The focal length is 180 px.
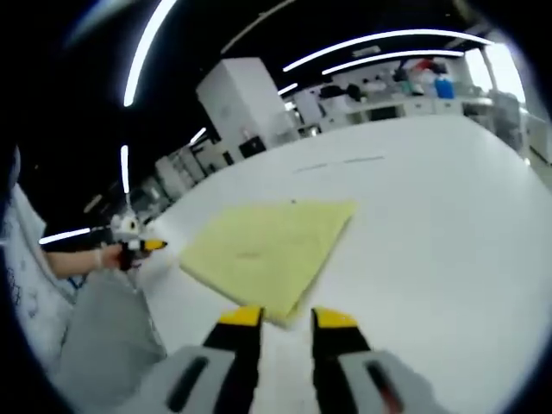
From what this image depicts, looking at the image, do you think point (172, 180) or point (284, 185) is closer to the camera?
point (284, 185)

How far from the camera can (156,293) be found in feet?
1.073

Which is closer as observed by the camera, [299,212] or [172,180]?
[299,212]

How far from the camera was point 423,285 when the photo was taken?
12.9 cm

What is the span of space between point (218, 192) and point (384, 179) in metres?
0.751

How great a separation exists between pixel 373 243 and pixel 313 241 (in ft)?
0.272

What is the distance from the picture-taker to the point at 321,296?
180 millimetres

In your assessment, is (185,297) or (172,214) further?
(172,214)

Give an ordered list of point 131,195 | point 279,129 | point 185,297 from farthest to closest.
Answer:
point 131,195 → point 279,129 → point 185,297

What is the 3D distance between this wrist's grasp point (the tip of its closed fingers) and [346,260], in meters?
0.100

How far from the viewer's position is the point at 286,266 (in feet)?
0.780

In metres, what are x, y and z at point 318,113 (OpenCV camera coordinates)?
(0.477, -1.529, 2.139)

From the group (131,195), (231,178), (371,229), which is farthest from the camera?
(131,195)

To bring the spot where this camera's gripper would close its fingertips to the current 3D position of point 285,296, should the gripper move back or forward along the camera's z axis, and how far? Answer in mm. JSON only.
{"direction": "forward", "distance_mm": 70}

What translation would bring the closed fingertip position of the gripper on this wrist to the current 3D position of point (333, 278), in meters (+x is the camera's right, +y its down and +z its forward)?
(0.044, 0.006, 0.065)

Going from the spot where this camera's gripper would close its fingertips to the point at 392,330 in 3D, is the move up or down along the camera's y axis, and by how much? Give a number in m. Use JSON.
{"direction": "down", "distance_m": 0.036}

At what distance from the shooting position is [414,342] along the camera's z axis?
94 millimetres

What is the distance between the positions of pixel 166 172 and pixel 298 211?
6.152m

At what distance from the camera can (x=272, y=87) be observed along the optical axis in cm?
276.8

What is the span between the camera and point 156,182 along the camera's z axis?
15.159 feet

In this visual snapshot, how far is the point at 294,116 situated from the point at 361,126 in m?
1.964

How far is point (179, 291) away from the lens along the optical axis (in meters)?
0.298

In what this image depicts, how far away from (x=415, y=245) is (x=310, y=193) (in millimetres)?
257

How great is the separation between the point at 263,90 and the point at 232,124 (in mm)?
859

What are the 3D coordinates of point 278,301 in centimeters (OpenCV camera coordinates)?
(-0.7, 9.0, 19.6)

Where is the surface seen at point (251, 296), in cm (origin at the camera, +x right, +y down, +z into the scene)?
(-4.2, 9.4, 22.0)

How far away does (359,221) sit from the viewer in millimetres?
249
